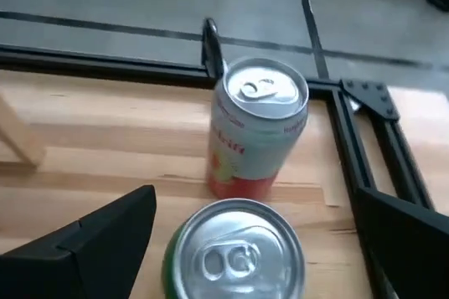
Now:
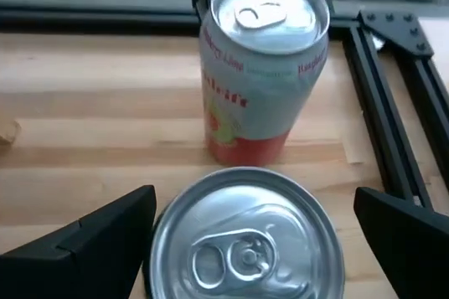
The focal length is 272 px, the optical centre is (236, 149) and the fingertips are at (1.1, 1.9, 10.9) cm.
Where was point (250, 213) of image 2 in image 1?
[243, 231]
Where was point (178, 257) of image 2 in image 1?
[192, 258]
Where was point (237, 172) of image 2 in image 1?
[235, 202]
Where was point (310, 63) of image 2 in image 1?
[293, 126]
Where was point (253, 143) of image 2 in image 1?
[246, 182]
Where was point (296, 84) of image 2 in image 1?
[281, 140]
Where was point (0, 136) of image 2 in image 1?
[28, 159]
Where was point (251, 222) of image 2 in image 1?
[244, 237]
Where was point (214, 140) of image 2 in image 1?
[214, 177]
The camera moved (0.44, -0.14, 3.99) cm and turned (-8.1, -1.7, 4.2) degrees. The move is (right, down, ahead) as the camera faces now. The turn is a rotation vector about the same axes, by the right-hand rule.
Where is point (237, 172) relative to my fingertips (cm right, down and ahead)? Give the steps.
In image 1: (235, 202)
Lens distortion: small
Without the rotation = (235, 202) rotated by (8.1, 1.7, -4.2) degrees = (245, 163)
Shift in y = 163 - 172 = -9 px, too small to triangulate
Depth by eye ≈ 11.7 cm
Right of the camera = (x - centre x) · depth / focal length = (237 - 236) · 11.7 / 272 = 0.0 cm
Down from the camera = (y - centre y) · depth / focal length = (172 - 149) · 11.7 / 272 = 1.0 cm
Offset = (right, down, depth) - fingertips = (0.0, 1.0, 11.7) - (1.1, 1.9, 10.9) = (-1.1, -0.9, 0.8) cm
Is that point where the fingertips would close? maybe
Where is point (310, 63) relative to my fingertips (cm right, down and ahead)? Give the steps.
In image 1: (293, 126)
Lens distortion: small
Without the rotation = (293, 126) rotated by (8.1, 1.7, -4.2) degrees = (300, 82)
Shift in y = 82 - 63 = 19 px
Pixels from centre = 82 - 149 = -67 px
Depth = (focal length · move down - pixels from centre · move ahead) / shift = (272 · (-0.14) - (-67) · 3.99) / 19 = (-38.08 - (-267.33)) / 19 = 229.25 / 19 = 12.1 cm
Right of the camera = (x - centre x) · depth / focal length = (310 - 236) · 12.1 / 272 = 3.3 cm
Down from the camera = (y - centre y) · depth / focal length = (63 - 149) · 12.1 / 272 = -3.8 cm
Offset = (right, down, depth) - fingertips = (3.3, -3.8, 12.1) - (1.1, 1.9, 10.9) = (2.2, -5.7, 1.2) cm
Is that point where the fingertips would close? no
